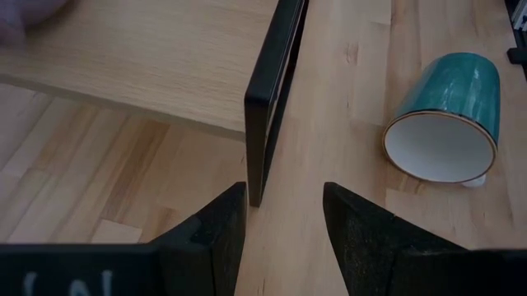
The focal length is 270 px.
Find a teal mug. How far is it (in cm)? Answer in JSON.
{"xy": [441, 132], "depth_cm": 24.4}
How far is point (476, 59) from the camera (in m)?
0.274
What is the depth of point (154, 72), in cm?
15.5
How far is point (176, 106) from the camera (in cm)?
14.6
